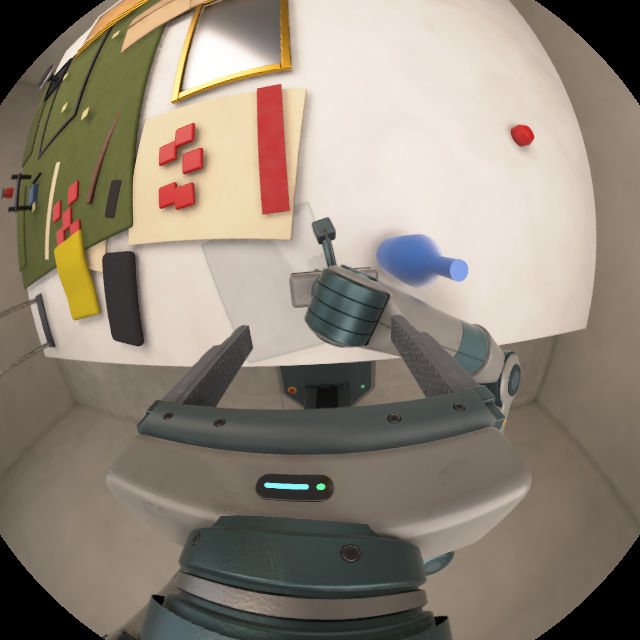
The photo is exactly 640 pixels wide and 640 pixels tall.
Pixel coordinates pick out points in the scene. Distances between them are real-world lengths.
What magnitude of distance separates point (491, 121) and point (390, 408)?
921 millimetres

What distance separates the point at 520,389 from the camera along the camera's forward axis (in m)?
1.581

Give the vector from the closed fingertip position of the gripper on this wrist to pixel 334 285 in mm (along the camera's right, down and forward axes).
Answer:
(13, -42, -2)

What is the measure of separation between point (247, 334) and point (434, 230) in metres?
0.570

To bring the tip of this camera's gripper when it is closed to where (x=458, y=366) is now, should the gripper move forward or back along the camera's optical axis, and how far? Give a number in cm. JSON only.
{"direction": "back", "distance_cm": 10.0}

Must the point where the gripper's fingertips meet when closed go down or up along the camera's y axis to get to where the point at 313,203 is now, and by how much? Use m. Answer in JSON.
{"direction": "up", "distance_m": 0.306}

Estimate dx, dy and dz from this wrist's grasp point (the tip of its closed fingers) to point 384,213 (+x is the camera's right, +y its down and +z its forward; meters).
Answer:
(0.166, -0.285, 0.331)

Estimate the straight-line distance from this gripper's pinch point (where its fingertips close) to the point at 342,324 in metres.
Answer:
0.022

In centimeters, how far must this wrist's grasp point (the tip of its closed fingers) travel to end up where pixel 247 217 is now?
45.8

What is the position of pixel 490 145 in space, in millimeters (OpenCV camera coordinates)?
(532, -545, 437)

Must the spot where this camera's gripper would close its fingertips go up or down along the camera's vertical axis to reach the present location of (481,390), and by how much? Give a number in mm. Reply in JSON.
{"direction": "down", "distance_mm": 20}

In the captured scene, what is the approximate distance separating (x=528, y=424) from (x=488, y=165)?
2225mm

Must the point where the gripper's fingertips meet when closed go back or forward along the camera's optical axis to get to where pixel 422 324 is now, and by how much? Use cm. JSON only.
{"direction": "forward", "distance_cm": 2.2}

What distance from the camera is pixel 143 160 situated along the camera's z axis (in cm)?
46.4

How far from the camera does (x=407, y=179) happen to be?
505 mm

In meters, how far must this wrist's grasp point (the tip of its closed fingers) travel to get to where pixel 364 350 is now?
0.478

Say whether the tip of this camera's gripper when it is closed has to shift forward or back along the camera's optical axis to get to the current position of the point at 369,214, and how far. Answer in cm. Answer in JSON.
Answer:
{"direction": "forward", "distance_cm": 33.4}

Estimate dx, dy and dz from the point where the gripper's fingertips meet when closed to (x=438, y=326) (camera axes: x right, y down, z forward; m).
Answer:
(0.134, -0.004, 0.032)

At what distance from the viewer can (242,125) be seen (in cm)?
44.6

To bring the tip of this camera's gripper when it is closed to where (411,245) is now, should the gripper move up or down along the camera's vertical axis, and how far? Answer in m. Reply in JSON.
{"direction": "up", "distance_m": 0.143}
